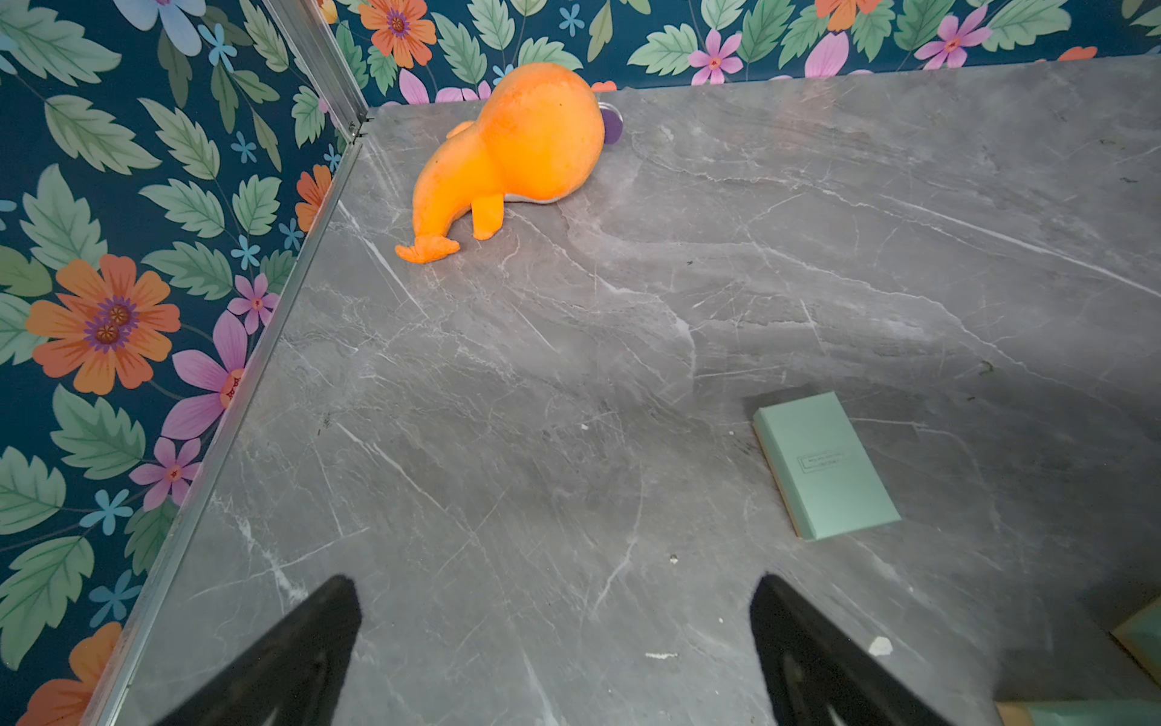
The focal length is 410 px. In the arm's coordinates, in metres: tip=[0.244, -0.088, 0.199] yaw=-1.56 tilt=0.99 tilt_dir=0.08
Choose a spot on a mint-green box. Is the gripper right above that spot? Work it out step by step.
Mint-green box: at (836, 497)
Where the gripper would land: (591, 604)
Offset right in the picture: about 0.156 m
Offset up in the picture: about 0.054 m
Picture right, in the arm's axes = (cos(yaw), sin(yaw)) = (cos(-1.56), sin(-1.56)) = (0.011, -1.000)
Picture up, in the arm's axes = (-sin(yaw), cos(yaw)) = (1.000, 0.011)
Move = offset right * picture right + offset up * picture up = 0.156 * (0.011, -1.000) + 0.054 * (1.000, 0.011) = (0.056, -0.155) m
Target = tip + move = (0.244, -0.088) + (0.056, -0.155) = (0.300, -0.243) m
Length of the move = sqrt(0.056^2 + (-0.155)^2) = 0.165 m
Lined up (within 0.02 m)? 0.165 >= 0.02, so no
